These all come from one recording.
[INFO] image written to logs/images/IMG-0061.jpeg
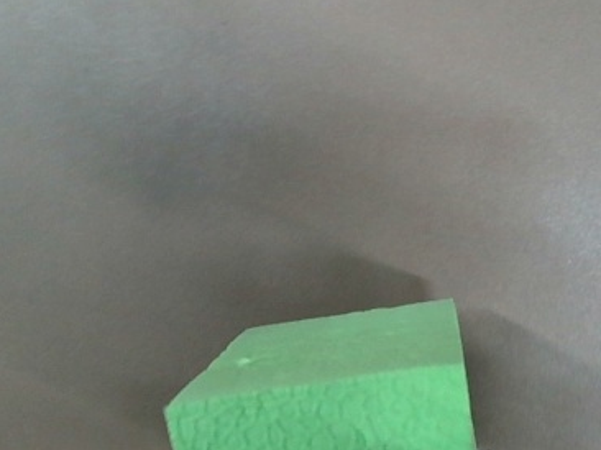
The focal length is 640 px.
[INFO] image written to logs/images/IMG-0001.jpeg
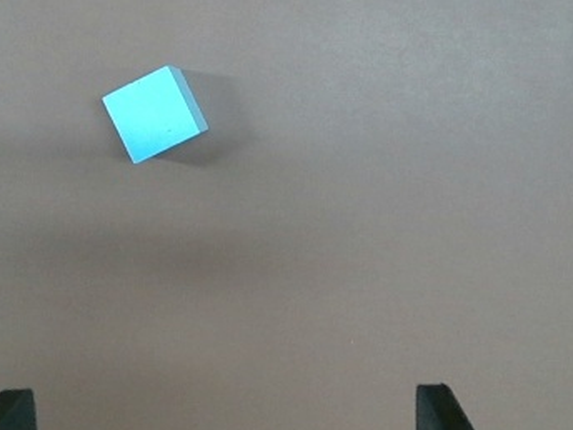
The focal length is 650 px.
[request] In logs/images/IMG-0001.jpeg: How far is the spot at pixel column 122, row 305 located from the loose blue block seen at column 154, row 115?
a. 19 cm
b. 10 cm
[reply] a
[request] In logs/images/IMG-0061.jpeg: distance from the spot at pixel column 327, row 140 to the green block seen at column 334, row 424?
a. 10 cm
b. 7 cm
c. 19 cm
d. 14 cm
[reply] a
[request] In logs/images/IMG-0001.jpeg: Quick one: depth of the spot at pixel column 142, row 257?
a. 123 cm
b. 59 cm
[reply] b
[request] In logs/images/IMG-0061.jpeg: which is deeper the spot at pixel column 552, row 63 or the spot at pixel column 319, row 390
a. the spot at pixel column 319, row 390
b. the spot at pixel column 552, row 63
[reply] b
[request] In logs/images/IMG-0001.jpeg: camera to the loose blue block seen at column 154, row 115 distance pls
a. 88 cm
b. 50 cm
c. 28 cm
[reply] b
